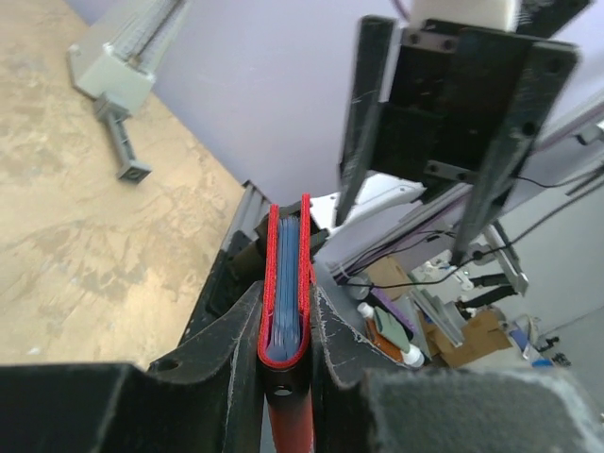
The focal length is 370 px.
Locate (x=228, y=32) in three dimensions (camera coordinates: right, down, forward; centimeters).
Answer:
(-14.2, -35.2, 65.3)

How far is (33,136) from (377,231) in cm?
65.6

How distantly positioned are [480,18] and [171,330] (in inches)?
15.48

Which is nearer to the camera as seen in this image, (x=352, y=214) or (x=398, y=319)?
(x=352, y=214)

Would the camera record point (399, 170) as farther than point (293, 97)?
No

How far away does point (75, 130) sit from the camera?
0.460 m

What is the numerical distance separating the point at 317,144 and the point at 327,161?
43 millimetres

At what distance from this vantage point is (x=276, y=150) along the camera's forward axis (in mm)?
763

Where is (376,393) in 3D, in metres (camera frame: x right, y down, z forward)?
(0.007, 0.017, 0.037)

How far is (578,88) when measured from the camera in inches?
26.60

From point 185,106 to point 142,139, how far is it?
17.7 centimetres

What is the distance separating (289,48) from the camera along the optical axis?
2.186 ft

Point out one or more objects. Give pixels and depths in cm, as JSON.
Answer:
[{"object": "card holder", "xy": [286, 274], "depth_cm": 12.6}]

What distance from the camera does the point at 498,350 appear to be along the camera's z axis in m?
2.627

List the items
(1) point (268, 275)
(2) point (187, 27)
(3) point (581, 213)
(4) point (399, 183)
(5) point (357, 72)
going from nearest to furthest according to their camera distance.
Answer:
1. (1) point (268, 275)
2. (5) point (357, 72)
3. (4) point (399, 183)
4. (2) point (187, 27)
5. (3) point (581, 213)

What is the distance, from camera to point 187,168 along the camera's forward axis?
63.4cm

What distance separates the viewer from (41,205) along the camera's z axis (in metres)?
0.361

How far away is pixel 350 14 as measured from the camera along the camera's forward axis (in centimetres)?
63.9
